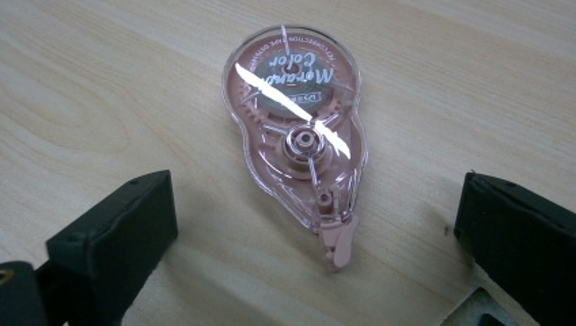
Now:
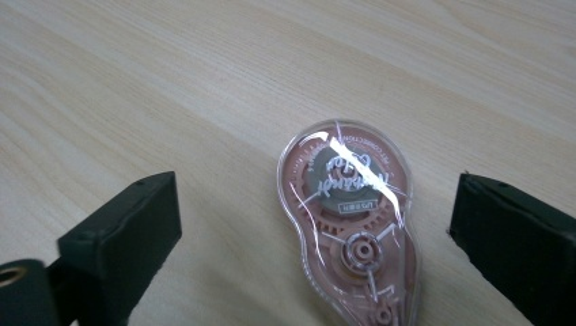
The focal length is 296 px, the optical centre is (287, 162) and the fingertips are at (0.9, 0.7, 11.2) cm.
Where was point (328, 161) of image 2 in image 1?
[272, 60]
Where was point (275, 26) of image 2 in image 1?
out of view
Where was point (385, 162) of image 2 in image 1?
[330, 59]
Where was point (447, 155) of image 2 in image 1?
[403, 63]
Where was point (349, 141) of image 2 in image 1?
[294, 42]
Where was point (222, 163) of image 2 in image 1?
[171, 80]
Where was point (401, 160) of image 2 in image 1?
[348, 58]
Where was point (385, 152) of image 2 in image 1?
[330, 50]
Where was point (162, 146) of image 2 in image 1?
[110, 67]
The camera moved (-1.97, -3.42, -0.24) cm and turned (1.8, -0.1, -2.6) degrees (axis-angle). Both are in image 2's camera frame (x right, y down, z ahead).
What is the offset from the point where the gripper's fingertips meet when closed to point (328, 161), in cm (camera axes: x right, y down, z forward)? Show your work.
Same point in image 1: (272, 60)
Lens distortion: small
Corrected for the turn = (272, 60) rotated by (-1.8, 0.1, 2.6) degrees = (277, 70)
Shift in y = 70 − 161 = -91 px
Pixels from centre = 70 − 162 = -92 px
Depth = (focal length × move down − pixels from centre × move ahead) / shift = (296 × (-3.42) − (-92) × (-0.24)) / (-91) = (-1012.32 − 22.08) / (-91) = -1034.4 / (-91) = 11.4 cm
Right of the camera = (x − centre x) × depth / focal length = (328 − 287) × 11.4 / 296 = 1.6 cm
Down from the camera = (y − centre y) × depth / focal length = (161 − 162) × 11.4 / 296 = 0.0 cm
From the fingertips = (right, down, depth) − fingertips = (1.6, 0.0, 11.4) − (0.9, 0.7, 11.2) = (0.7, -0.7, 0.2) cm
Would closing now pinch that exact spot? yes
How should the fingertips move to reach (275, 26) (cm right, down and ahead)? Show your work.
Same point in image 1: out of view, so can't triangulate
Depth ≈ 17.1 cm
Right of the camera = (x − centre x) × depth / focal length = (275 − 287) × 17.1 / 296 = -0.7 cm
Down from the camera = (y − centre y) × depth / focal length = (26 − 162) × 17.1 / 296 = -7.9 cm
From the fingertips = (right, down, depth) − fingertips = (-0.7, -7.9, 17.1) − (0.9, 0.7, 11.2) = (-1.6, -8.6, 5.9) cm
Would closing now pinch that exact spot? no
